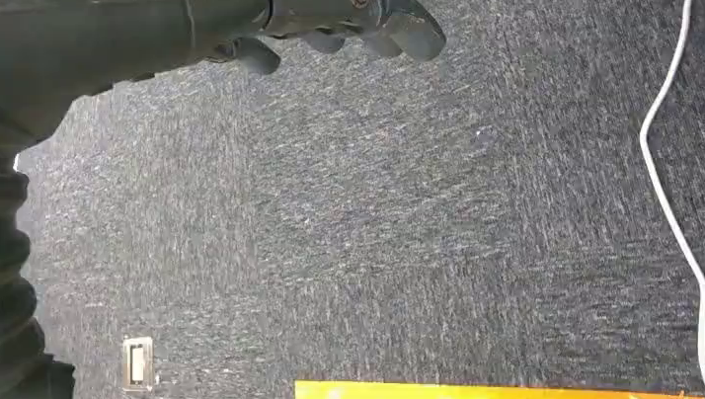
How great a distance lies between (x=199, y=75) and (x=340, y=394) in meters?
0.673

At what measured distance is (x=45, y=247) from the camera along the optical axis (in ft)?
3.829

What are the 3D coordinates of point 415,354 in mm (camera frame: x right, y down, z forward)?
(81, 201, 555)

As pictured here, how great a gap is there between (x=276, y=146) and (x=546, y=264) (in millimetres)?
458

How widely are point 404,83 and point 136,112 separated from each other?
703 mm

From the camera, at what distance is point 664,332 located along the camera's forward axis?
1.389ft

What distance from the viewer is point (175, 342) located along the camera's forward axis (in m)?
0.828

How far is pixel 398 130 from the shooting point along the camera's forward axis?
605 millimetres

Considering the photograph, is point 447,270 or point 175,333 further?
point 175,333

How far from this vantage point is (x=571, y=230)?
47.7cm

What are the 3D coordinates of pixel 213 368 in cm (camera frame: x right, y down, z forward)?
(-25.2, 30.7, 76.3)

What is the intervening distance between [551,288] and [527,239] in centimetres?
6.0

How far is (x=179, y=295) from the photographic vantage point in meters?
0.835

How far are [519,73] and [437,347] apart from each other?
0.359 metres

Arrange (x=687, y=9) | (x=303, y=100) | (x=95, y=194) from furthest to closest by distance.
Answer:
(x=95, y=194), (x=303, y=100), (x=687, y=9)

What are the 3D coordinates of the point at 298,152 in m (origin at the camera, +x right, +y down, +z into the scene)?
(-0.090, -0.078, 0.700)

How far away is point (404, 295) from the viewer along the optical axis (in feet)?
1.876

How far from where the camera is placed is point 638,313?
1.430ft

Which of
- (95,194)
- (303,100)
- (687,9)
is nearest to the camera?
(687,9)

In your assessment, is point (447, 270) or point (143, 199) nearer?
point (447, 270)

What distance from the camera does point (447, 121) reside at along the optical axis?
1.865 feet

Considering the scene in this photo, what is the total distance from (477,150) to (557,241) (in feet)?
0.476
